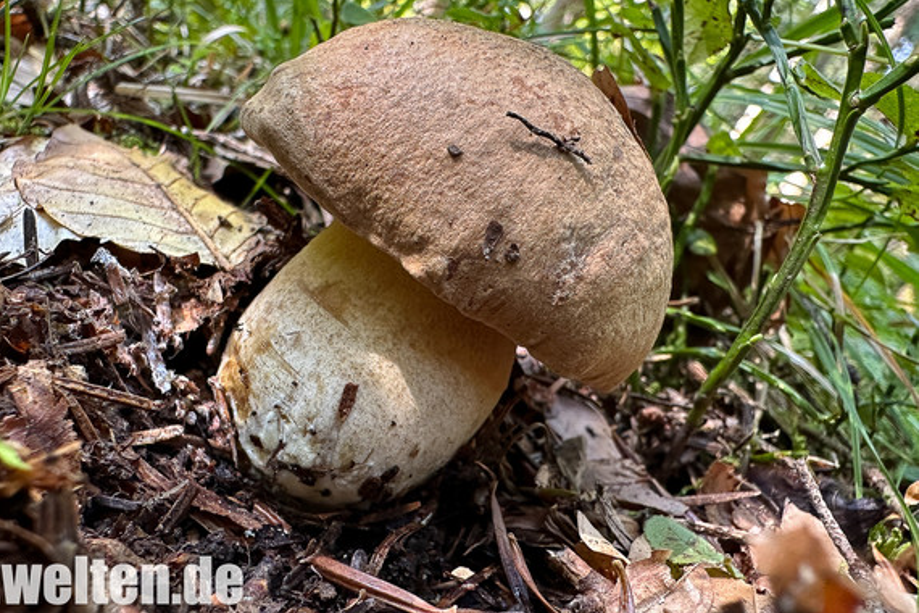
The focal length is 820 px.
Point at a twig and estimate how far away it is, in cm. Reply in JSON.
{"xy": [829, 520], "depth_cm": 18.0}
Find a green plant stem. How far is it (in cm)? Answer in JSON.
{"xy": [810, 216], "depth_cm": 17.4}
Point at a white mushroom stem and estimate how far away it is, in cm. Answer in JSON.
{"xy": [358, 376], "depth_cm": 16.6}
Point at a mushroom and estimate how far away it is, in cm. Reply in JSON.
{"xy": [437, 252], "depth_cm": 14.9}
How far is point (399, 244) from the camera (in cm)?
15.2
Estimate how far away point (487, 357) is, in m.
0.179
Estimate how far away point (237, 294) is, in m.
0.193
